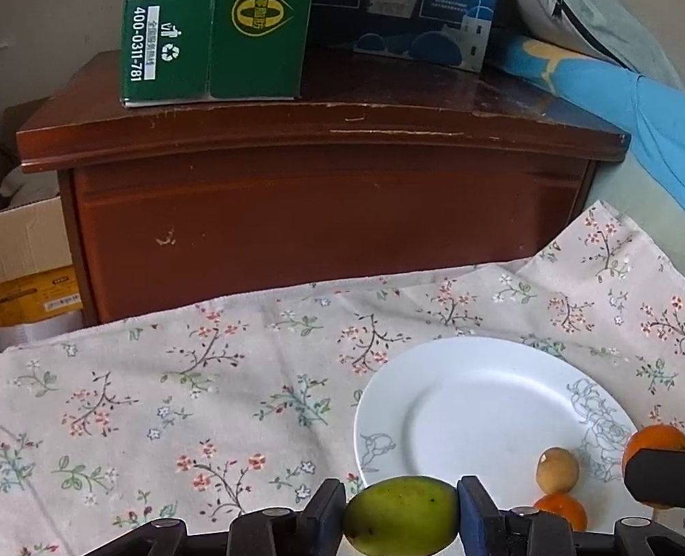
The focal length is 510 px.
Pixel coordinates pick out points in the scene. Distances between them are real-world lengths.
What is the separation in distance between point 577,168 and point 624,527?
42.5cm

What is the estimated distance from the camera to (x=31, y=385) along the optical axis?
31.7 cm

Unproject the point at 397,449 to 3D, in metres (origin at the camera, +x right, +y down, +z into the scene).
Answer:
(0.032, 0.103, 0.291)

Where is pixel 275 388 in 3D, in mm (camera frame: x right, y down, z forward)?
(-46, 74, 340)

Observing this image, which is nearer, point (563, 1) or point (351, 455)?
point (351, 455)

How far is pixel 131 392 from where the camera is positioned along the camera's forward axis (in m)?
0.325

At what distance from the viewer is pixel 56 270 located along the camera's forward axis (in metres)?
0.475

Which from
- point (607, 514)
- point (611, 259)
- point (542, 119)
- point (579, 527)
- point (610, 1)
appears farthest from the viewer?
point (610, 1)

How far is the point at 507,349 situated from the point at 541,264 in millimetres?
144

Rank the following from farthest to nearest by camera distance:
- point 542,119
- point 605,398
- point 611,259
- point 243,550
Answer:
1. point 611,259
2. point 542,119
3. point 605,398
4. point 243,550

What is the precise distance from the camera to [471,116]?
0.359m

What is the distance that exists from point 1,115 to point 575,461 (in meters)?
0.804

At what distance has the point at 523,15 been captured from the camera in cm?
53.6

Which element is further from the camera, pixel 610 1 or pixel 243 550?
pixel 610 1

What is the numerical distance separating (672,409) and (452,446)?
21.2 cm

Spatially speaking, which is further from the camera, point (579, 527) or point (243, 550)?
point (579, 527)

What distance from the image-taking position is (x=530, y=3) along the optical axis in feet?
1.606

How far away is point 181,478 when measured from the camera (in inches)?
10.81

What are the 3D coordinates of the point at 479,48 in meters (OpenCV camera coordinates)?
(0.149, -0.274, 0.537)

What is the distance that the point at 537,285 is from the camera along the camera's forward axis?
46.6cm

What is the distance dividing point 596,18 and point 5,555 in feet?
2.192

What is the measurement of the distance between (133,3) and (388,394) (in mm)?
301

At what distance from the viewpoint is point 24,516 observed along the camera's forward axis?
0.767 ft
